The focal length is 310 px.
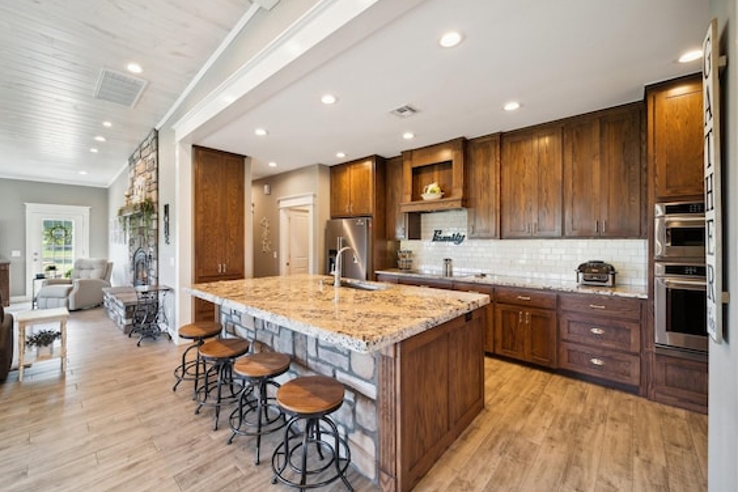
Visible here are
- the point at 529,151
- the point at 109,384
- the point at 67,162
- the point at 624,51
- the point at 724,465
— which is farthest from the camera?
the point at 67,162

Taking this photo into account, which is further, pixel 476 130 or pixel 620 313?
pixel 476 130

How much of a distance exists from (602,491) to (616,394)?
4.71 ft

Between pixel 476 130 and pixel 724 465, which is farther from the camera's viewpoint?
pixel 476 130

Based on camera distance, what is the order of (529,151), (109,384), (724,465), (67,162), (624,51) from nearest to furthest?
(724,465), (624,51), (109,384), (529,151), (67,162)

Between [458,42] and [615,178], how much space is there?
226 centimetres

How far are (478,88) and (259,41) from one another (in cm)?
183

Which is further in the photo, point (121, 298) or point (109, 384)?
point (121, 298)

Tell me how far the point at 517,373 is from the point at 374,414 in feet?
7.08

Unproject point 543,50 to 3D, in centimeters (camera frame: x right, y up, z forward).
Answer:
(119, 135, 218)

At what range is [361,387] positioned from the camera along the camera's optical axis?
1.79 meters

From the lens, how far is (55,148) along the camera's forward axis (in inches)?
203

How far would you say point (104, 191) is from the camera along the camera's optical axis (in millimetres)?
8191

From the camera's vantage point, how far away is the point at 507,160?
3824 millimetres

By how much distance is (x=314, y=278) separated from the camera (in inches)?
133

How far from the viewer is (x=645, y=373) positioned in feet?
9.01

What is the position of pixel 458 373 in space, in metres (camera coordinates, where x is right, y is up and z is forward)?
(0.60, -0.87, 2.15)

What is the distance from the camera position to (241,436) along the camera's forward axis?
2.09m

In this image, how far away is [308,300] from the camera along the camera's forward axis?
2.15 meters

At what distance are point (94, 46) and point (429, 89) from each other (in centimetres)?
297

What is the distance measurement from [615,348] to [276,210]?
17.7 ft

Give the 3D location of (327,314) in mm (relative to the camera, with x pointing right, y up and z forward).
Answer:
(-241, -388, 1733)

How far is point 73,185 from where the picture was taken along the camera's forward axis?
303 inches
